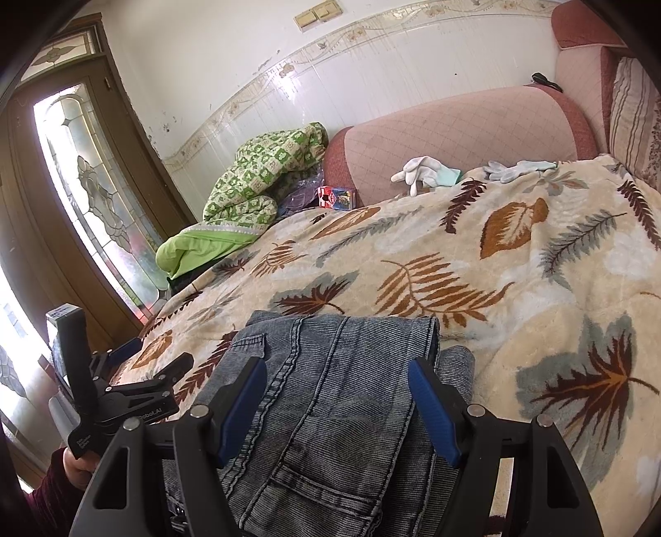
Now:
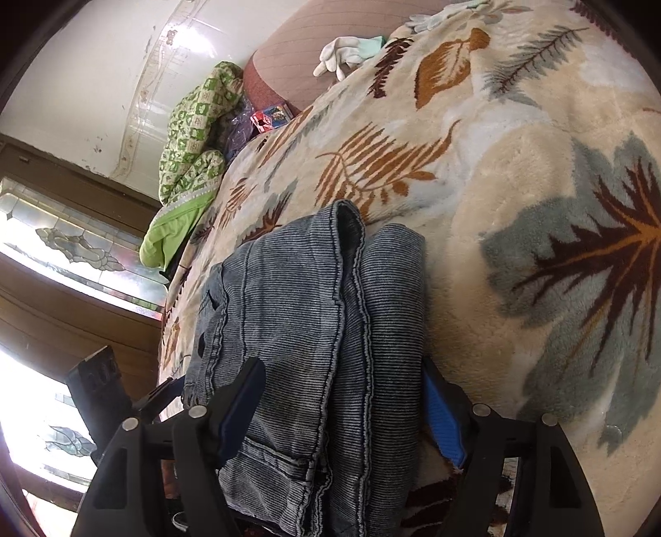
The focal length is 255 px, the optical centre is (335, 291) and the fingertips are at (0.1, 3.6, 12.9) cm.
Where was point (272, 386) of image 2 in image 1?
[345, 437]
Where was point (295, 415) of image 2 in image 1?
[366, 464]
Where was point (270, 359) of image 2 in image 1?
[345, 416]
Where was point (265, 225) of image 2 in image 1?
[314, 297]
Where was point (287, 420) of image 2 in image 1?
[359, 466]
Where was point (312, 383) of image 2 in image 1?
[384, 442]
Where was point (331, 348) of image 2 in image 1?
[404, 420]
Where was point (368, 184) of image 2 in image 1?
[430, 305]
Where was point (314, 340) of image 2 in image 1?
[384, 411]
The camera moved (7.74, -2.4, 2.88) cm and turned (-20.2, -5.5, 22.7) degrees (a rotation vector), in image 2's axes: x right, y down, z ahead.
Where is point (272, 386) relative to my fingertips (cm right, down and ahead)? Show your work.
Same point in image 1: (345, 437)
Lens distortion: too large to triangulate
Depth ≈ 12.7 cm
Right of the camera ≈ -3.4 cm
Down from the camera ≈ 5.1 cm
From the fingertips = (right, down, depth) - fingertips = (-3.4, 5.1, 12.7) - (0.1, 3.6, 12.9) = (-3.5, 1.5, -0.2) cm
Is that point where the fingertips would close? maybe
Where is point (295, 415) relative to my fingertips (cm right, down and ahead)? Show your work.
Same point in image 1: (366, 464)
Lens distortion: too large to triangulate
Depth ≈ 11.2 cm
Right of the camera ≈ -1.9 cm
Down from the camera ≈ 6.0 cm
From the fingertips = (right, down, depth) - fingertips = (-1.9, 6.0, 11.2) - (0.1, 3.6, 12.9) = (-2.0, 2.4, -1.7) cm
Is that point where the fingertips would close? no
